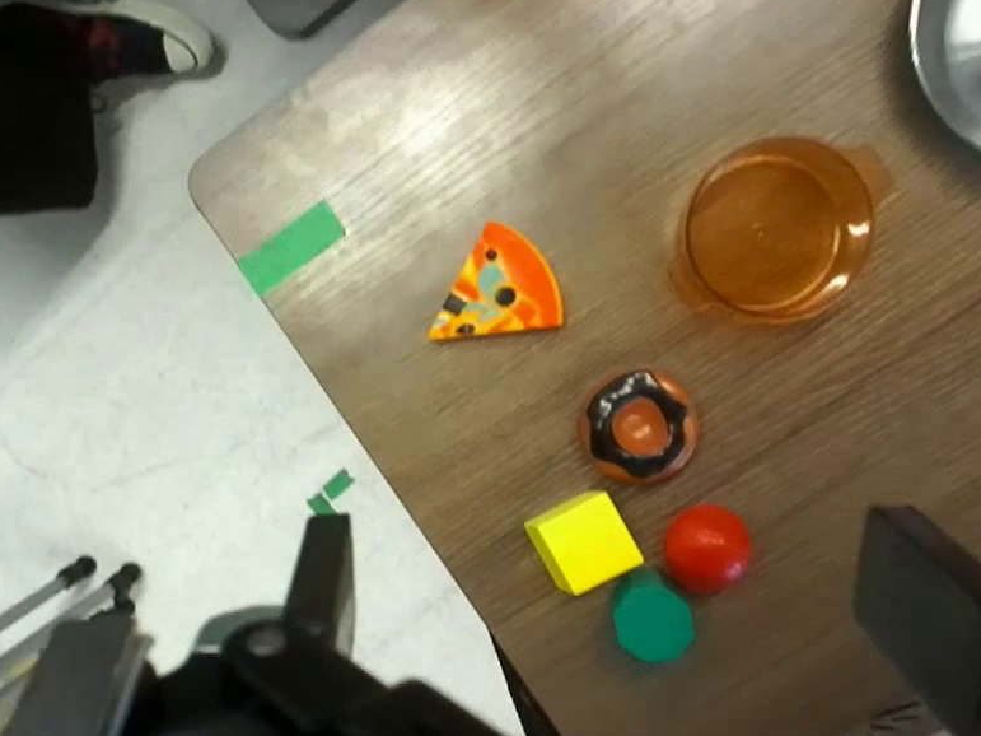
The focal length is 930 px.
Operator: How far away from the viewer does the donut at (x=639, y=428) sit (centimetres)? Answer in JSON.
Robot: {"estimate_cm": 46.3}
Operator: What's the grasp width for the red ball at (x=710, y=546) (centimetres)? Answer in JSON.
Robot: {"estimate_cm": 4.2}
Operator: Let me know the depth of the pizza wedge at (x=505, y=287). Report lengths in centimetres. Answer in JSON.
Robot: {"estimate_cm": 47.5}
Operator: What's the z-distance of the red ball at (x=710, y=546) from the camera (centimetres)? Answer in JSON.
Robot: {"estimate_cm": 45.5}
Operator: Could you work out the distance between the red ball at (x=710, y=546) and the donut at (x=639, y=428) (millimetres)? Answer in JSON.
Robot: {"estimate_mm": 67}
